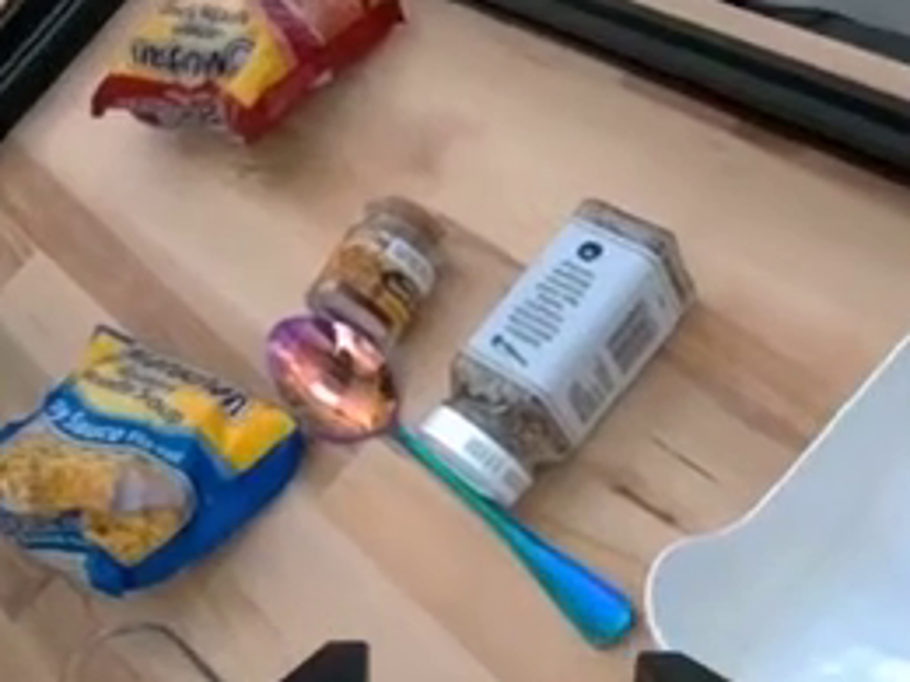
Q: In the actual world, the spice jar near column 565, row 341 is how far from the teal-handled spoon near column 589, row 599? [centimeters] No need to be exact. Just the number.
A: 9
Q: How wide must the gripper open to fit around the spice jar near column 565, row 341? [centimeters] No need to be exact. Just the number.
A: 5
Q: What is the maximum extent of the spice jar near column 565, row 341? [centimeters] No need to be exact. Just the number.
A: 11
